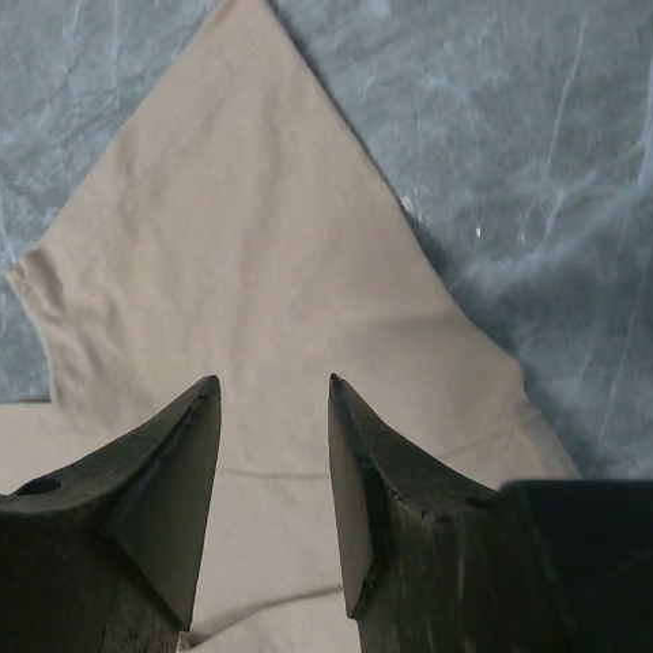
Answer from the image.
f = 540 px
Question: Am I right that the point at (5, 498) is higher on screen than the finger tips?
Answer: no

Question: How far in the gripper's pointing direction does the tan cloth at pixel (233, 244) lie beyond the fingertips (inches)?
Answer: 3.2 inches

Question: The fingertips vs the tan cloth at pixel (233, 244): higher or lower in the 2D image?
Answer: lower

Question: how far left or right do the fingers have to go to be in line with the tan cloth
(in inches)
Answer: left by 0.7 inches

